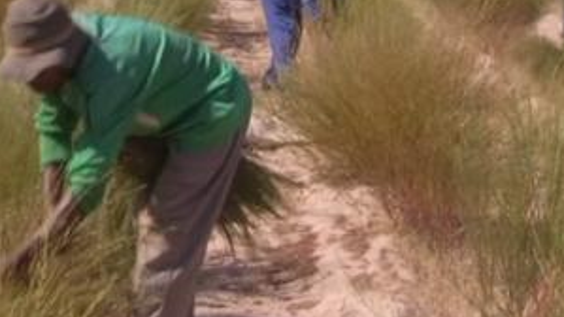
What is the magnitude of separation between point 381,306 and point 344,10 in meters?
2.71

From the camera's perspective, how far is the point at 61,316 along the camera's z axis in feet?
10.5

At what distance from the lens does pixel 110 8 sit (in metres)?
9.04

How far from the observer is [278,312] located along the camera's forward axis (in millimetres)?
5172

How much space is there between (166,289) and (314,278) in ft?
4.99

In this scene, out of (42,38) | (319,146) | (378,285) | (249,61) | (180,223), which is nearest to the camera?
(42,38)

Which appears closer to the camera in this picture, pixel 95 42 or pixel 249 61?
pixel 95 42

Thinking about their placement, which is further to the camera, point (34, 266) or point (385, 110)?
point (385, 110)

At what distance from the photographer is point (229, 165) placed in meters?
4.21

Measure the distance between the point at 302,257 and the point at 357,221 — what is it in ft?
1.32

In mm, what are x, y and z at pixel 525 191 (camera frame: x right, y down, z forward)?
(778, 105, 4277)

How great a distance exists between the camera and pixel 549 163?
13.9 ft

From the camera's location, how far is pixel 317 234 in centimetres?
605

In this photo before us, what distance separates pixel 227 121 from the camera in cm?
406

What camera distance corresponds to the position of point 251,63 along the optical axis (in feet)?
34.8

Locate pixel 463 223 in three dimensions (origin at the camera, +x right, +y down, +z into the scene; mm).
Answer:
(701, 252, 5171)

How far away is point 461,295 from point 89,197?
180cm

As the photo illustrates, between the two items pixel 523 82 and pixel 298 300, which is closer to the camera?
pixel 298 300

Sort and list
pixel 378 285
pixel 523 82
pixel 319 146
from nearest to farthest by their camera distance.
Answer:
pixel 378 285 → pixel 319 146 → pixel 523 82

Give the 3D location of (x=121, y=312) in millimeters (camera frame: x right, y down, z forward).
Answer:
(-520, 498, 4309)

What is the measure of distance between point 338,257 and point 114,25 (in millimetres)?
2193

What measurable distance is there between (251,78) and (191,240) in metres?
5.73

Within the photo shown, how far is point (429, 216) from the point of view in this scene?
5634 mm
